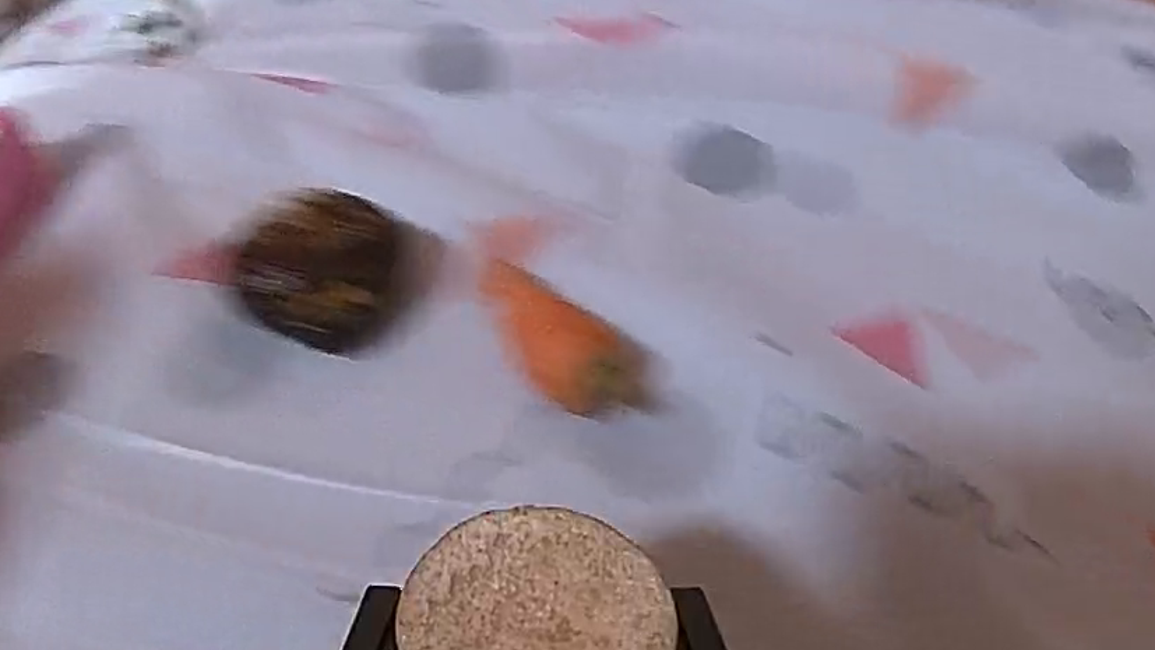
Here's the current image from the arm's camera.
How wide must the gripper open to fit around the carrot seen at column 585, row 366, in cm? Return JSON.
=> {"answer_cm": 2.0}
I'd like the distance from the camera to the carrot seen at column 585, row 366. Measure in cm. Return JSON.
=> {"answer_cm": 18.0}
